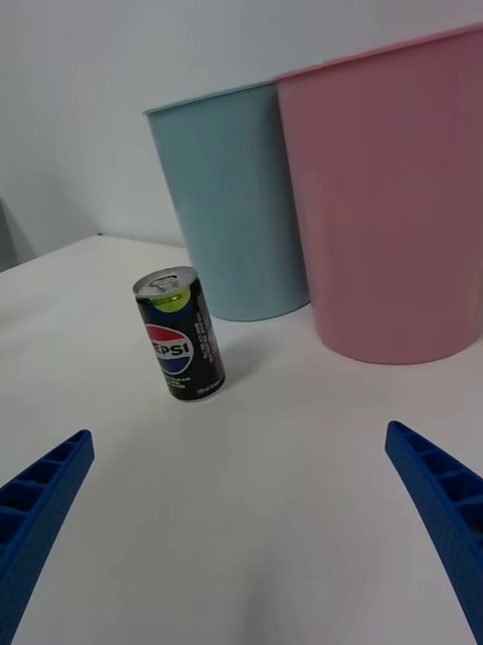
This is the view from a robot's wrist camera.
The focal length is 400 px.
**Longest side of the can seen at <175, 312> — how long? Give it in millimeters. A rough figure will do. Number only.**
109

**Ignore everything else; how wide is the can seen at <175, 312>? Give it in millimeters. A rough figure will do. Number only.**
48

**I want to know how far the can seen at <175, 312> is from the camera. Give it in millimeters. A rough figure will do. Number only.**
292

